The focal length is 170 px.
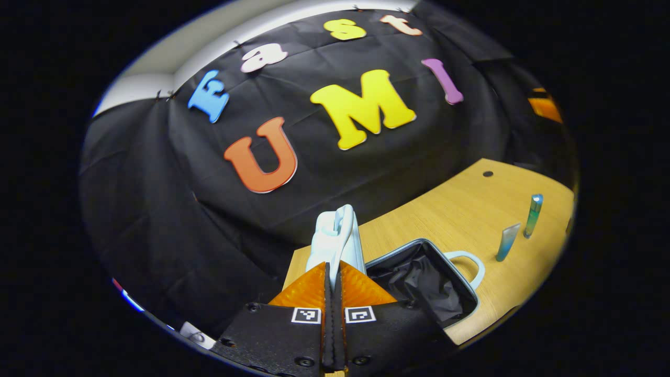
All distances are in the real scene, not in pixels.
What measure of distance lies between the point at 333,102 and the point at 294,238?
0.670 meters

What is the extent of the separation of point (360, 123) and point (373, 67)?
1.014 ft

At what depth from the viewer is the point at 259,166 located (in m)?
0.626

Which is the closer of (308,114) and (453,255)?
(453,255)

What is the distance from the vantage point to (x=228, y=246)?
2.202 ft

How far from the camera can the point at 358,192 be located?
0.657 metres

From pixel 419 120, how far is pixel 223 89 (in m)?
0.902

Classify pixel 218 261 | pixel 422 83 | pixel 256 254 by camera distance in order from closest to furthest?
1. pixel 422 83
2. pixel 218 261
3. pixel 256 254

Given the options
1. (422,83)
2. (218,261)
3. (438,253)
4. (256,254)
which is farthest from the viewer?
(256,254)

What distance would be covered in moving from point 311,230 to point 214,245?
0.499 m

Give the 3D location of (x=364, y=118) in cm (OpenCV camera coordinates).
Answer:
(11.3, -31.0, 56.1)

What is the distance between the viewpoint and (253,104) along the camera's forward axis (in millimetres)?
556

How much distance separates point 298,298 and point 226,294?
2.768 feet

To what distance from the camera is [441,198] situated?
1.871ft

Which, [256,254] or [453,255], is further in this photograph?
[256,254]

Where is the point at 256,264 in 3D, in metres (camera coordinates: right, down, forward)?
(-0.407, 0.430, 0.739)

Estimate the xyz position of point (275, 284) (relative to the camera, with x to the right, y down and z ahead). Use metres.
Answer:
(-0.316, 0.572, 0.745)

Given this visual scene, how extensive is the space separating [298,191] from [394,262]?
458mm

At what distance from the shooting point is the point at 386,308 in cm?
6.2

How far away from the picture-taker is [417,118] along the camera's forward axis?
550 mm

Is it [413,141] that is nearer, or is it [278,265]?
[413,141]

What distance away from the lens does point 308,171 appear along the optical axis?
2.077 ft

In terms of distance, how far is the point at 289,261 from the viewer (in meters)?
0.776
